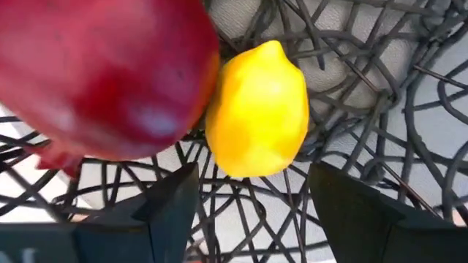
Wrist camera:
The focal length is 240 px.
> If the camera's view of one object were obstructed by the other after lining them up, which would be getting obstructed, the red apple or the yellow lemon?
the yellow lemon
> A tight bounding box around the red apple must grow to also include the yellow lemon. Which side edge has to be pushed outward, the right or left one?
right
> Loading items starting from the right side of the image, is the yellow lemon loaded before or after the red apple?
before
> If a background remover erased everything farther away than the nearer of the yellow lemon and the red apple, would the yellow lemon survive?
no
